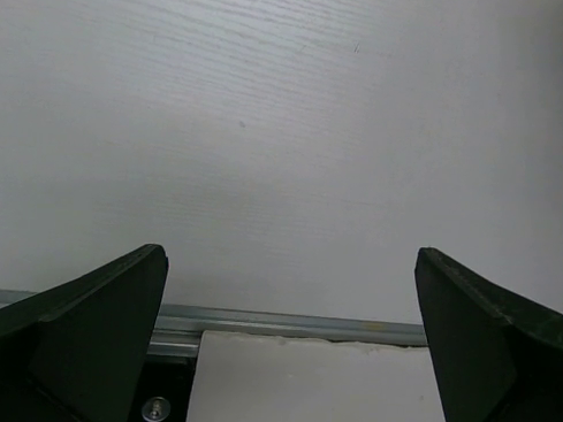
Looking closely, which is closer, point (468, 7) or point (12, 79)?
point (12, 79)

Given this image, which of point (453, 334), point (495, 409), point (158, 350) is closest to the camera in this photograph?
point (495, 409)

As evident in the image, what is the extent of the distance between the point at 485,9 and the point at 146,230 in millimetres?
297

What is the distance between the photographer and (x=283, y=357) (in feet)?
1.133

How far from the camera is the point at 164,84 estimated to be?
29.5cm

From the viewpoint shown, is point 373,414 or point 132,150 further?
point 373,414

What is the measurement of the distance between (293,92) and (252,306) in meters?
0.158

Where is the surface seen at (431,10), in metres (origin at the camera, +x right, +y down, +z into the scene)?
(0.110, -0.147, 0.323)

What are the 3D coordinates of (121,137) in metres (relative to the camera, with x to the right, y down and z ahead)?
(-0.103, -0.048, 0.296)

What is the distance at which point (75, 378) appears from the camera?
0.097m

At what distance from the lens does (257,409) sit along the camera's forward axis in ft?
1.146

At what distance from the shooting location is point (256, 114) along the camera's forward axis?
12.23 inches

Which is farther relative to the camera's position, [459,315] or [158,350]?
[158,350]

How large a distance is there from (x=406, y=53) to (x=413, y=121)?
0.163 ft

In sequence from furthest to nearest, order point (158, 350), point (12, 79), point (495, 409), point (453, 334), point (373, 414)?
point (373, 414)
point (158, 350)
point (12, 79)
point (453, 334)
point (495, 409)

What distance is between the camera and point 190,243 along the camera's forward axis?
1.045ft

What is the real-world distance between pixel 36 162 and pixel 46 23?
84 millimetres

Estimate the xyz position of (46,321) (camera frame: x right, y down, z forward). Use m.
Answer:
(-0.044, 0.021, 0.088)

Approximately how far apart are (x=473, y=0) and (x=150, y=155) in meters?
0.262

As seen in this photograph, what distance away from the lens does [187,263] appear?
32.1cm

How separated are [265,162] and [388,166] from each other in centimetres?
9.5

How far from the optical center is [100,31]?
28.1 cm

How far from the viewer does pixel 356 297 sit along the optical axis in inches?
13.97
